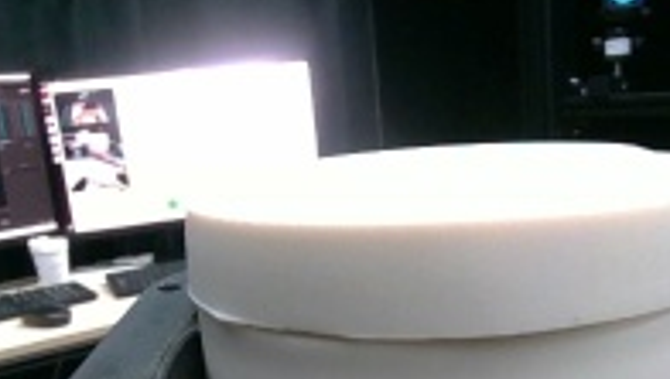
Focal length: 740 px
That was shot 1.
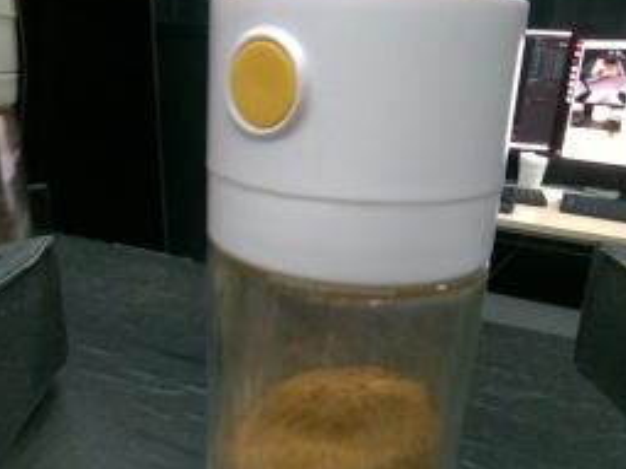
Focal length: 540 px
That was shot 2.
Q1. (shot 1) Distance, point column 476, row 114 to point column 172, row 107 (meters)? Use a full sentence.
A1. The estimated distance from point column 172, row 107 to point column 476, row 114 is 0.8 m.

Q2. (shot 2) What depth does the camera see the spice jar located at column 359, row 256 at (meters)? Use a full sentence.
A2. The camera sees the spice jar located at column 359, row 256 at a depth of 0.1 m.

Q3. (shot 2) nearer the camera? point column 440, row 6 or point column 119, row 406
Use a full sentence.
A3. When point column 440, row 6 and point column 119, row 406 are compared by distance to the camera, the closer is point column 440, row 6.

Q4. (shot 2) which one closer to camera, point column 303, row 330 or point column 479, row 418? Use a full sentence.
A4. Of point column 303, row 330 and point column 479, row 418, the camera is closer to point column 303, row 330.

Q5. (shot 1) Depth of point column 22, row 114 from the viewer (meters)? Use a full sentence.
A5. In camera coordinates, point column 22, row 114 has a depth of 1.7 m.

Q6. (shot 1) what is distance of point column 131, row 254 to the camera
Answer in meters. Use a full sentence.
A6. The depth of point column 131, row 254 is 1.8 m.

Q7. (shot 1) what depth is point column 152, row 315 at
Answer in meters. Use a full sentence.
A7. The scene depth at point column 152, row 315 is 0.1 m.

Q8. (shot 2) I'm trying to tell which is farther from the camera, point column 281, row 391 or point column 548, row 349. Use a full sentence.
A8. Of the pair point column 281, row 391 and point column 548, row 349, the one farther out is point column 548, row 349.

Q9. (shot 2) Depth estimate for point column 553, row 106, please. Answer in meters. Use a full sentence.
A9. The camera sees point column 553, row 106 at a depth of 1.5 m.

